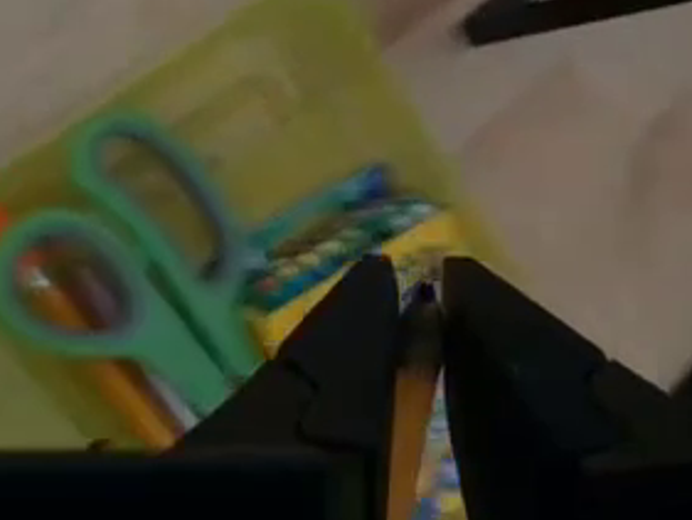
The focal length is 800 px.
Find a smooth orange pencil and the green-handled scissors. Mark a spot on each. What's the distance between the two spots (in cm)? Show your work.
Smooth orange pencil: pixel (121, 383), depth ≈ 24.3 cm
Green-handled scissors: pixel (181, 333), depth ≈ 24.7 cm
Offset across the image ≈ 2.3 cm
Depth offset = 24.7 - 24.3 = 0.4 cm
Total distance = √(offset across the image² + depth offset²) = √(2.3² + 0.4²) = 2.3 cm
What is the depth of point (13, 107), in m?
0.244
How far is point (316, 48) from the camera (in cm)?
28.4
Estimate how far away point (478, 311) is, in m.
0.084
